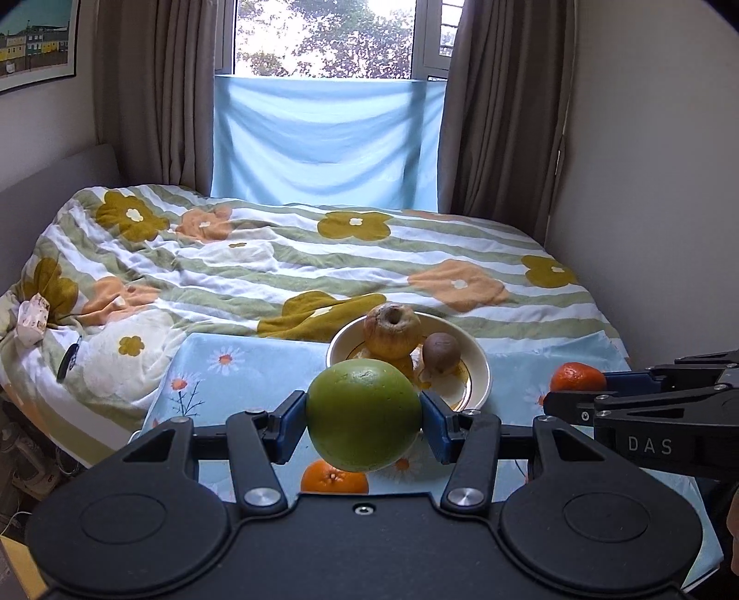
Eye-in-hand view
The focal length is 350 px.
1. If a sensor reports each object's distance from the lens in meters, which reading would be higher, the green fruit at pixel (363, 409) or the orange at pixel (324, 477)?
the orange
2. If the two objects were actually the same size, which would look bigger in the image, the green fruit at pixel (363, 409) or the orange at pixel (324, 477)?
the green fruit
